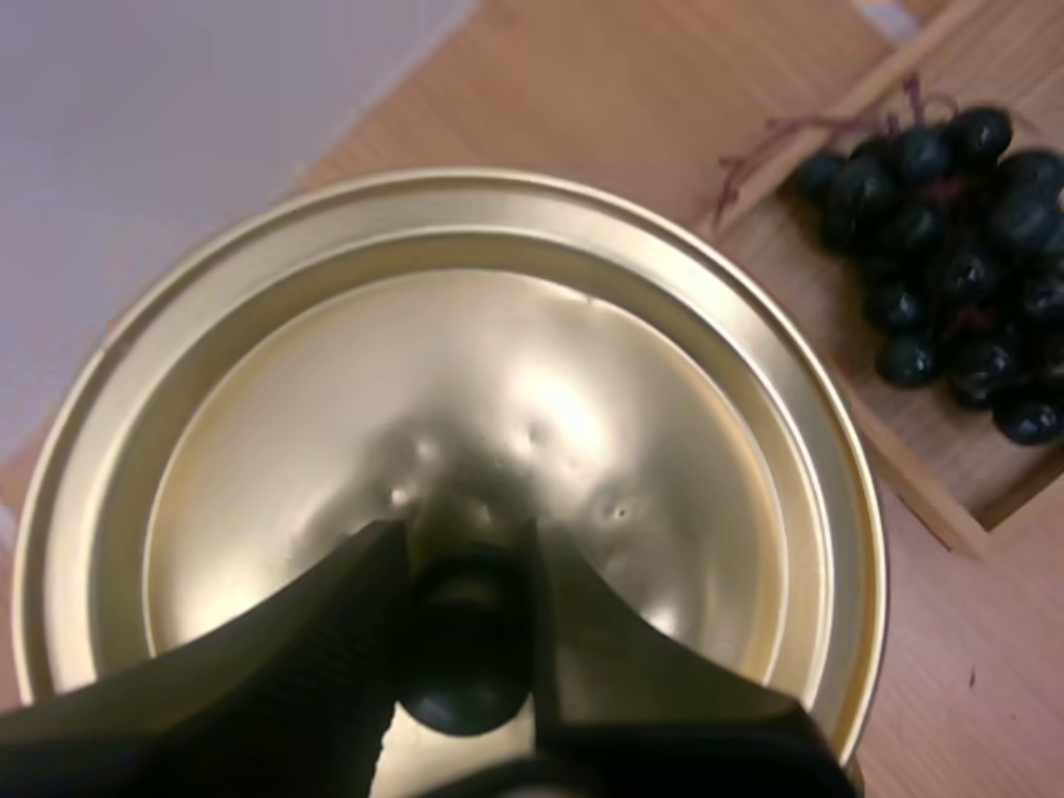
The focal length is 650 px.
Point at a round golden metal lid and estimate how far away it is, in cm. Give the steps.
Position in the image: (477, 353)
Endpoints: (59, 419), (870, 479)
Size in pixels = √((870 - 59)² + (479 - 419)²) = 813 px
Real size ≈ 17.1 cm
Depth = focal length · real size / size in pixels = 650 · 17.1 / 813 = 13.7 cm
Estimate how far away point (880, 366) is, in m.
0.22
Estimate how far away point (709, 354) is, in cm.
14.4
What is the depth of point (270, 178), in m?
0.29
